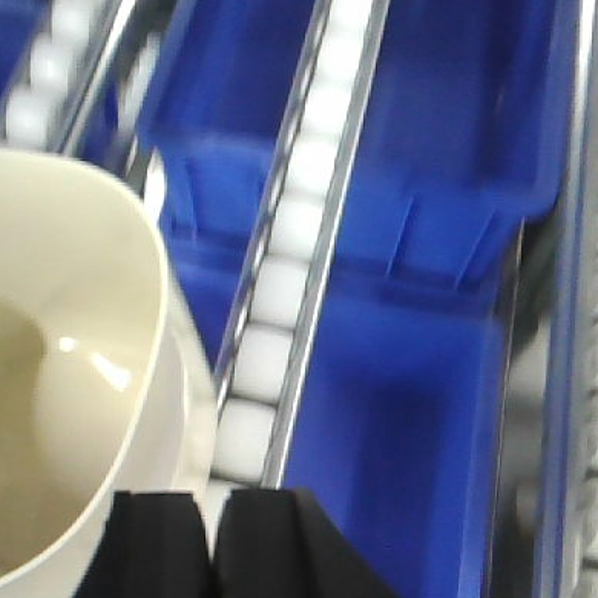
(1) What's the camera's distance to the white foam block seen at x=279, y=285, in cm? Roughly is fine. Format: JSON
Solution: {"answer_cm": 33}
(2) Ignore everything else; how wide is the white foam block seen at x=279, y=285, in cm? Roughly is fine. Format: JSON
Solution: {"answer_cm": 2}
